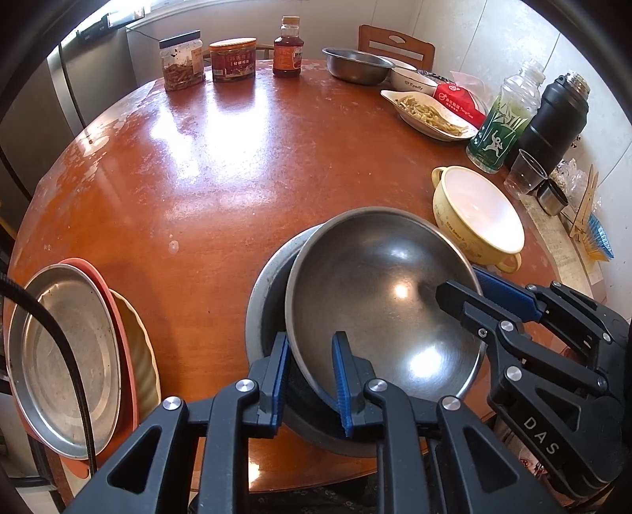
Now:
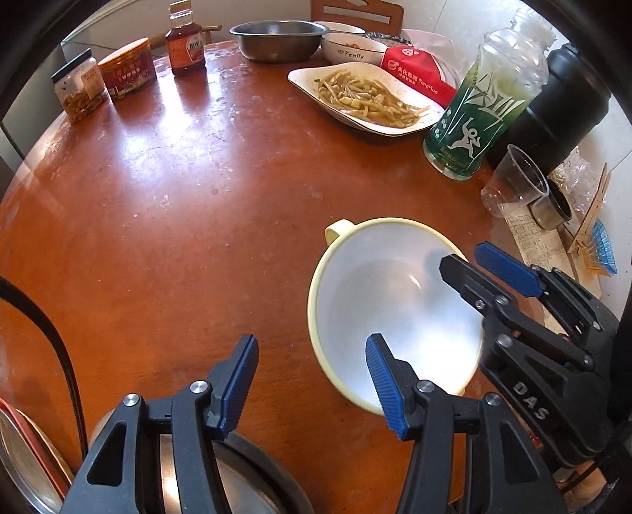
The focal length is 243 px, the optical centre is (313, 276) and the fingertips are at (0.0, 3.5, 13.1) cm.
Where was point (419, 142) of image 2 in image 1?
[462, 149]
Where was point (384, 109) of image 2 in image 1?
[440, 125]
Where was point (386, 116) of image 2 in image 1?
[442, 129]
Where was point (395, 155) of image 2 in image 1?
[450, 153]
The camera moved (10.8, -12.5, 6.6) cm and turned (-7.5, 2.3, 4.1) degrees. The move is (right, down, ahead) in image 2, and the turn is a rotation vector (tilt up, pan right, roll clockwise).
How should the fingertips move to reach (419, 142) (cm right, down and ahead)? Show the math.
Match in image 1: (462, 149)
Lens distortion: too large to triangulate
Depth by eye ≈ 23.9 cm
Right of the camera ≈ 12.7 cm
Down from the camera ≈ -16.0 cm
From the fingertips = (right, down, depth) − fingertips = (12.7, -16.0, 23.9) − (0.0, 3.5, 13.1) = (12.7, -19.5, 10.8) cm
Between the fingers? no
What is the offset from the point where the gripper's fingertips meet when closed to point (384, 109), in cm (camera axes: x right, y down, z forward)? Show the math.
Match in image 1: (440, 125)
Lens distortion: too large to triangulate
Depth by eye ≈ 22.6 cm
Right of the camera ≈ 8.2 cm
Down from the camera ≈ -19.4 cm
From the fingertips = (right, down, depth) − fingertips = (8.2, -19.4, 22.6) − (0.0, 3.5, 13.1) = (8.2, -22.9, 9.5) cm
Between the fingers? no
